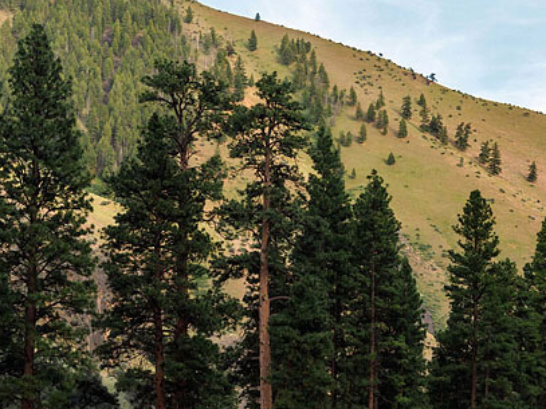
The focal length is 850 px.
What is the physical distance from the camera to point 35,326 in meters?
36.6

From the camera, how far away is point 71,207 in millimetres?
38613

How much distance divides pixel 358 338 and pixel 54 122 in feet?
70.1

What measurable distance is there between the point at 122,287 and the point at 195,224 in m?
4.21

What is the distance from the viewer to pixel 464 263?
180 feet

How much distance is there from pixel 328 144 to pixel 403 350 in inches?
519

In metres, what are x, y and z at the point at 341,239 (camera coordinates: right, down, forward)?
(4.04, 2.06, 49.67)

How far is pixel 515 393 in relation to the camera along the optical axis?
54236mm

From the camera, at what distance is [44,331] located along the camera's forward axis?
120 feet

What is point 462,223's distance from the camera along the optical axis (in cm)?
5647

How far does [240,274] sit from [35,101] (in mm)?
12228

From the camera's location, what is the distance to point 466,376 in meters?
56.3

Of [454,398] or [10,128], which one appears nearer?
[10,128]

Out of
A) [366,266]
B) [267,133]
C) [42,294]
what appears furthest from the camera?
[366,266]

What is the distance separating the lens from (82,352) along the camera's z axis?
3785cm

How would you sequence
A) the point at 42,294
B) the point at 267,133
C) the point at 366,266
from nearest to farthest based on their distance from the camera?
the point at 42,294, the point at 267,133, the point at 366,266

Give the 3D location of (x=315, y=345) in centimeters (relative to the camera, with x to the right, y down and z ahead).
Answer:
(217, 711, 4236)

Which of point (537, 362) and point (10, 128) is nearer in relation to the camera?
point (10, 128)

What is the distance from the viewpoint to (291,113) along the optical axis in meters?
42.4

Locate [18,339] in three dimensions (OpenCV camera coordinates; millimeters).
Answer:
(-10651, 5757, 36759)

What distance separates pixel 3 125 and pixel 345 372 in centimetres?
2352

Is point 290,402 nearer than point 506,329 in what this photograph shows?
Yes

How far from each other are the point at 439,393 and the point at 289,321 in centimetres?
2255
